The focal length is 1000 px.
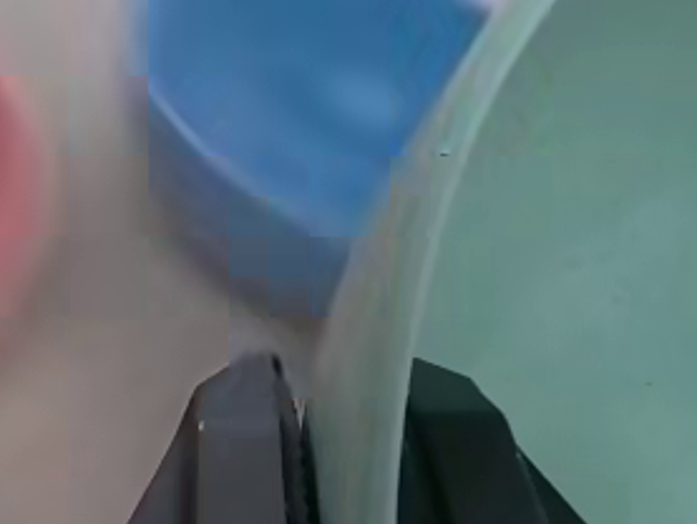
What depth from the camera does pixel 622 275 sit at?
0.422ft

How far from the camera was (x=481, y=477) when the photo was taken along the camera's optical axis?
70 mm

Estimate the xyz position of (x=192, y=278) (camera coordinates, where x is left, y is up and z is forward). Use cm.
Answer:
(4.3, -0.5, 27.2)

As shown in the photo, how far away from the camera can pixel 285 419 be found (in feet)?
0.250

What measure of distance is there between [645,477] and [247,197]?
0.401ft

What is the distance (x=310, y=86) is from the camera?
1.030 ft

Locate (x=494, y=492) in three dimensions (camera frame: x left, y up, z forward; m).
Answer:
(-0.010, -0.016, 0.069)

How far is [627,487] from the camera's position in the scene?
0.132 m

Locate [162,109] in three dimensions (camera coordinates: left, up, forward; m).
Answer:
(0.044, 0.036, 0.231)

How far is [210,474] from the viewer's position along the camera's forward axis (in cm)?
6.9

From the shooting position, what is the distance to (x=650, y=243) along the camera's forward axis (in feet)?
0.425

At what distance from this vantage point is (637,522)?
13.2 centimetres

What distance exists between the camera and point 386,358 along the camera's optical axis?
6.9 centimetres
